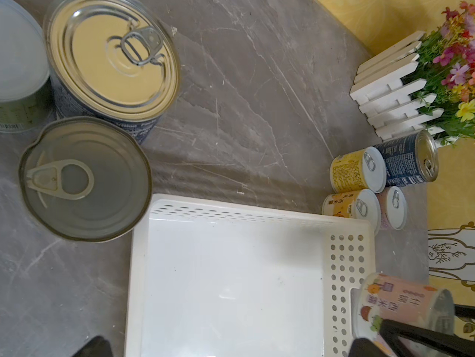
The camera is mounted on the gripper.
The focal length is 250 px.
Width of the narrow can at [409, 153] please.
Approximately 10.0 cm.
From this vantage point, how far off is the basket?
Approximately 33.9 cm.
The low can at [113, 58] or the narrow can at [409, 153]: which one is nearer the camera?
The low can.
